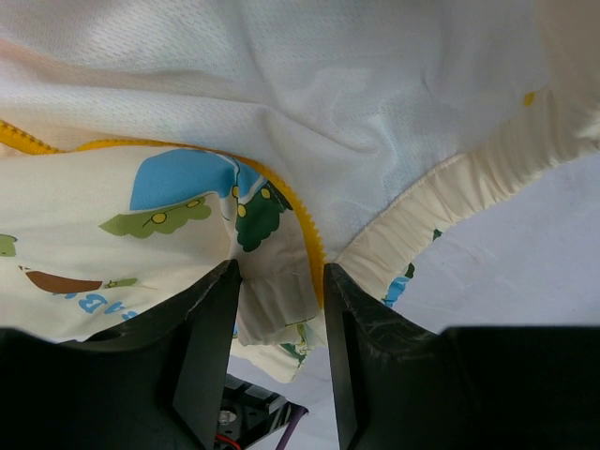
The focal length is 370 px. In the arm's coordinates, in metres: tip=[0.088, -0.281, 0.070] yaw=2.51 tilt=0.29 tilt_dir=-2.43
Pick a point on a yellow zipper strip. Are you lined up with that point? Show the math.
Yellow zipper strip: pixel (15, 138)
Spot straight below the gripper: (278, 243)
Offset right in the picture ≈ -0.101 m
Offset up in the picture ≈ 0.047 m
Picture right, in the arm's axes = (cos(yaw), sin(yaw)) = (cos(2.51), sin(2.51)) = (-0.807, 0.590)
Picture up, in the arm's axes = (-sin(yaw), cos(yaw)) = (-0.590, -0.807)
Move = offset right × picture right + offset up × picture up = -0.101 × (-0.807, 0.590) + 0.047 × (-0.590, -0.807) = (0.054, -0.098) m
New position = tip + move = (0.088, -0.281) + (0.054, -0.098) = (0.142, -0.379) m
Distance to move = √(0.054² + (-0.098)²) = 0.112 m
Lined up (within 0.02 m)? 0.112 ≥ 0.02, so no
